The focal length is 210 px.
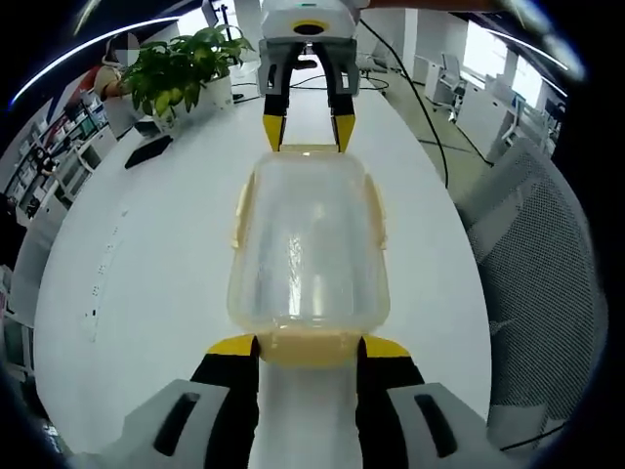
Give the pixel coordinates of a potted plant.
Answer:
(181, 63)

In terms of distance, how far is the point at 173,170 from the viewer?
1.132ft

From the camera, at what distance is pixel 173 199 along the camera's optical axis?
29.5cm

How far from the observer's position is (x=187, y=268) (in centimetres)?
22.6

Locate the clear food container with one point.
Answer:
(308, 244)

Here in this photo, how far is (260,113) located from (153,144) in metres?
0.33

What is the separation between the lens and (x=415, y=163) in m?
0.31

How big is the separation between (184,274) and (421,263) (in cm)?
28.8

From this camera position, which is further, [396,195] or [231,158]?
[231,158]

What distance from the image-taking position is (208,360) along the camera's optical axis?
0.241ft

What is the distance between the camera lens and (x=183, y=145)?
0.40 m

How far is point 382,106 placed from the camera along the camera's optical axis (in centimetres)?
45.2

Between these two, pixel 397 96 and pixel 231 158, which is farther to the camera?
pixel 397 96

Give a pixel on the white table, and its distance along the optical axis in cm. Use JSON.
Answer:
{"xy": [146, 254], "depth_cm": 24.0}

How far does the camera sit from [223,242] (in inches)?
9.56

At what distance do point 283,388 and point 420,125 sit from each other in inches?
108.84

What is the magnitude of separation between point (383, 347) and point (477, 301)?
0.639 ft

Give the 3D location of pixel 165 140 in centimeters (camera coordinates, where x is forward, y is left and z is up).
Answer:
(41.9, 40.1, 28.2)

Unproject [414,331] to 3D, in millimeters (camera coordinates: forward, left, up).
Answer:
(177, -107, -92)

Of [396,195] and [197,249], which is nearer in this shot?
[197,249]
